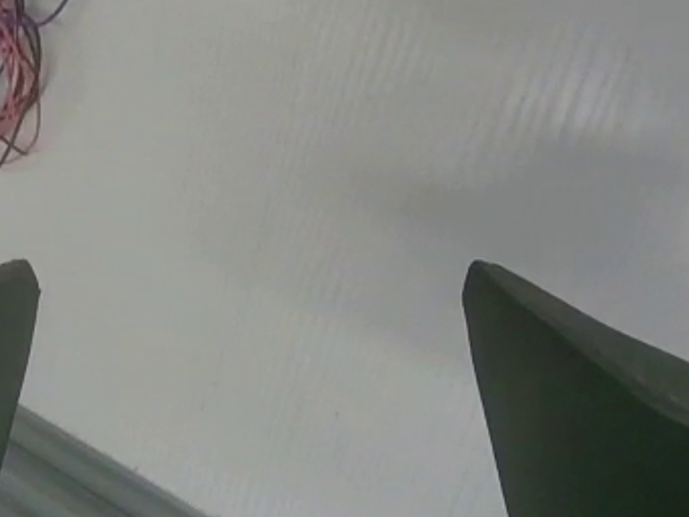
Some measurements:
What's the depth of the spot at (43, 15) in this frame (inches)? 13.7 inches
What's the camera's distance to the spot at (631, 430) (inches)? 3.6 inches
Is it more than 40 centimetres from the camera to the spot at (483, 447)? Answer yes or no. No
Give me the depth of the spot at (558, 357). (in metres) 0.111 metres
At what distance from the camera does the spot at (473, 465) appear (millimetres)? 312 millimetres
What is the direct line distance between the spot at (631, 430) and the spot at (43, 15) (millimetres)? 334 millimetres
